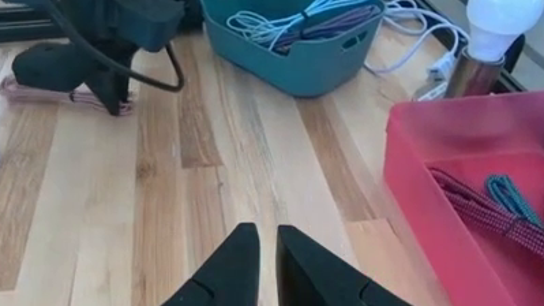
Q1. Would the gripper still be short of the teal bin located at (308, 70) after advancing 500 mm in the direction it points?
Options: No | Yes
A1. No

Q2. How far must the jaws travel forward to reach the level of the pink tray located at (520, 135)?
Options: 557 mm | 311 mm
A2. 311 mm

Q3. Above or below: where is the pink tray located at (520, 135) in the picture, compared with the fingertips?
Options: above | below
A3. above

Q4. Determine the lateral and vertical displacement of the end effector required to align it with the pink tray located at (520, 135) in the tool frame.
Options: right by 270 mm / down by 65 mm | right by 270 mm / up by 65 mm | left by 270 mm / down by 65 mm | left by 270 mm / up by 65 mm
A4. right by 270 mm / down by 65 mm

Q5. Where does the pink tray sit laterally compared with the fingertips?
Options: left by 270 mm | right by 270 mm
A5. right by 270 mm

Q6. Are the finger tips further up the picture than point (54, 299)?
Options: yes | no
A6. yes

